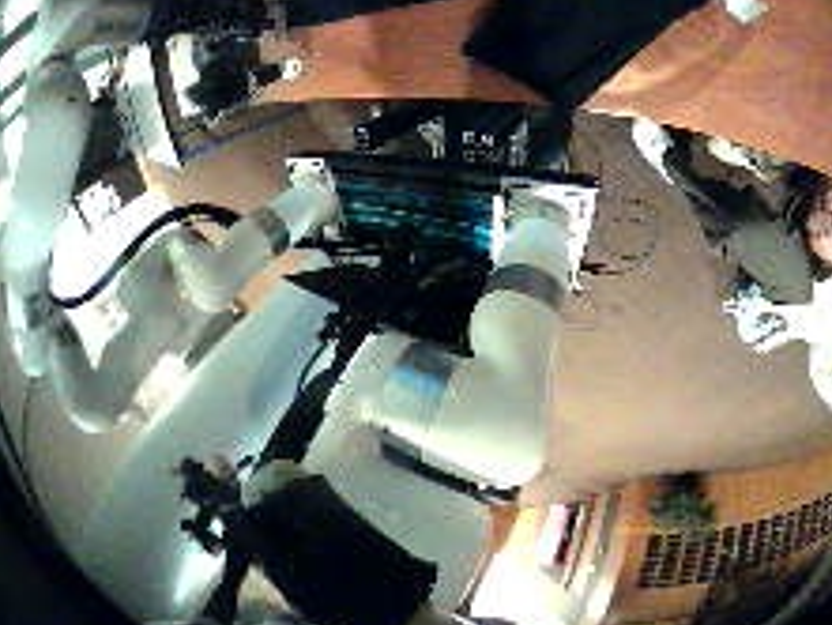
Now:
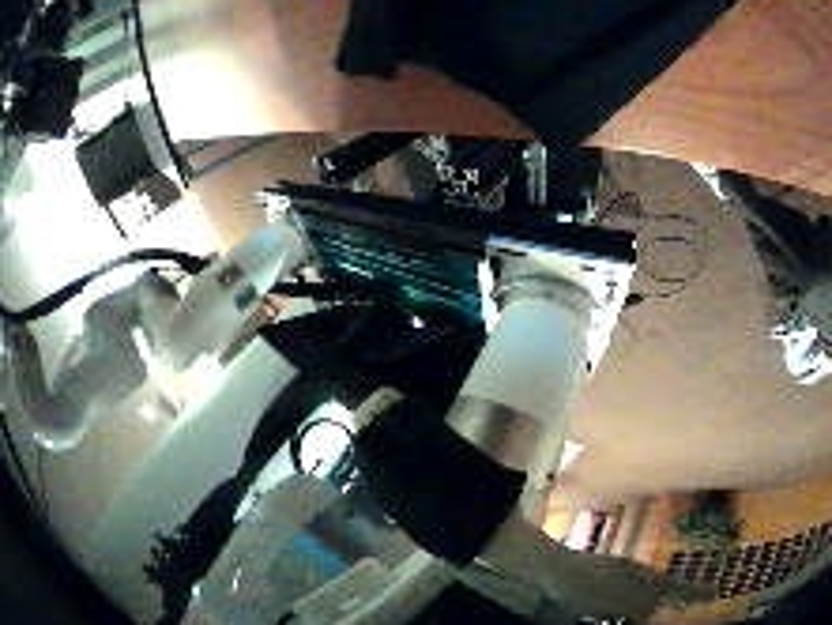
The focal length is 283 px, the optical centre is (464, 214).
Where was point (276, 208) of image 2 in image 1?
[308, 171]
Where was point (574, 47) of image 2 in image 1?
[566, 60]
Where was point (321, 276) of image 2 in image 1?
[339, 233]
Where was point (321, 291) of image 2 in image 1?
[338, 246]
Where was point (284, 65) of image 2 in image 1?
[373, 47]
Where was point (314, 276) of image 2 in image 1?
[332, 234]
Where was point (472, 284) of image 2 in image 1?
[483, 216]
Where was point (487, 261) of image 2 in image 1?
[501, 193]
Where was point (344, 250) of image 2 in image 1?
[369, 201]
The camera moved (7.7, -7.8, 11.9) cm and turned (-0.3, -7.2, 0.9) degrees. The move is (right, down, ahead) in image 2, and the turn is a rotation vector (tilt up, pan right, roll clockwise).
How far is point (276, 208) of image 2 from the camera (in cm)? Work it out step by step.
Same point in image 1: (308, 171)
Lens distortion: too large to triangulate
Estimated depth ≈ 44.7 cm
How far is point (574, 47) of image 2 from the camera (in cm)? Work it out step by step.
Same point in image 1: (566, 60)
Lens distortion: too large to triangulate
Estimated depth ≈ 10.5 cm
